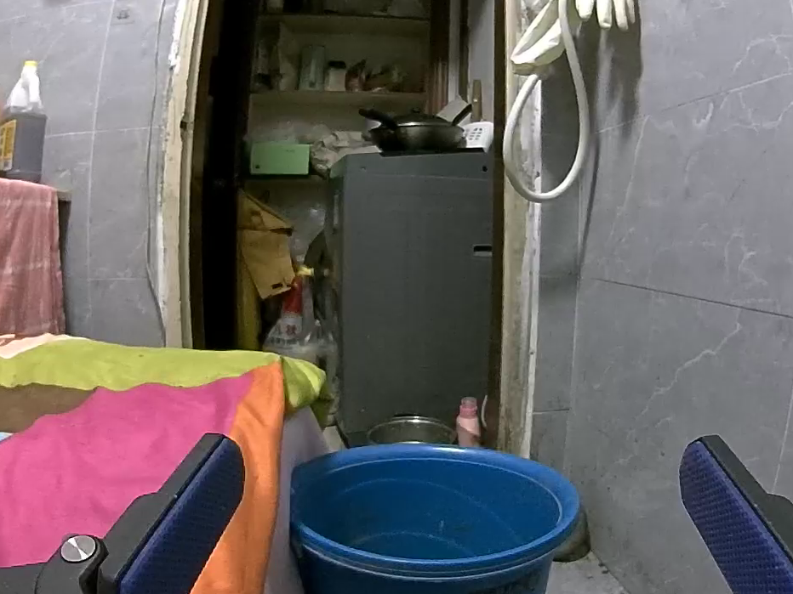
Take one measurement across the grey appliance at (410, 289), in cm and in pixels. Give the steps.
True span ~ 69.6 cm
Opposite edges: (410, 154), (410, 413)
Span in pixels = 413 - 154 = 259 px
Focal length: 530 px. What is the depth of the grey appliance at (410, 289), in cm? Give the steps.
Distance = focal length * true span / span in pixels = 530 * 69.6 / 259 = 142.4 cm
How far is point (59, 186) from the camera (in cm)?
80.8
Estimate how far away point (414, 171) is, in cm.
135.0
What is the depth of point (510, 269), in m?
1.078
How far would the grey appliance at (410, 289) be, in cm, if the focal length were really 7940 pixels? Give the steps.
Distance = focal length * true span / span in pixels = 7940 * 69.6 / 259 = 2133.7 cm
